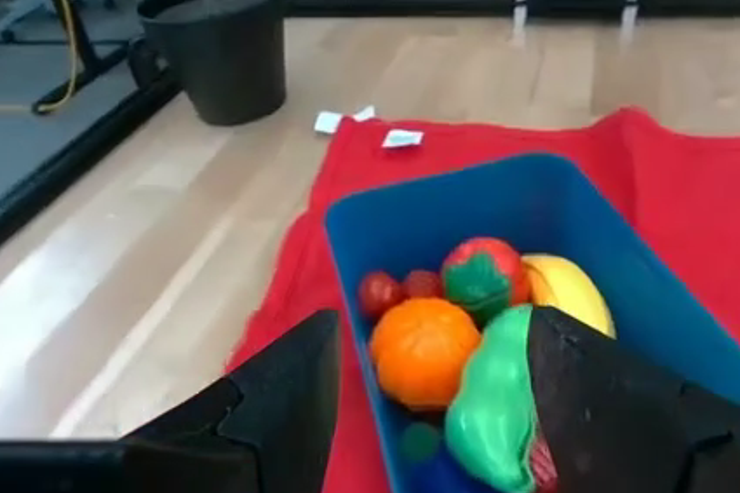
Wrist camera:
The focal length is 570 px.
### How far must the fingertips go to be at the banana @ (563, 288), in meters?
Estimated at 0.168 meters.

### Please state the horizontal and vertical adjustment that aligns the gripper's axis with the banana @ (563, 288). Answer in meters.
Go 0.072 meters right and 0.055 meters down.

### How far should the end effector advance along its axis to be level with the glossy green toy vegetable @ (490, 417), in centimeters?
The glossy green toy vegetable @ (490, 417): 6.3 centimeters.

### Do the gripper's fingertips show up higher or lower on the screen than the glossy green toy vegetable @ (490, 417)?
The gripper's fingertips are higher in the shot.

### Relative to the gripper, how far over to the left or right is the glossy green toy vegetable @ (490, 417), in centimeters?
2.6 centimeters right or so.

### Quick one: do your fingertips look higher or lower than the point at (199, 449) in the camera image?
In the camera image, the fingertips appear higher than the point at (199, 449).

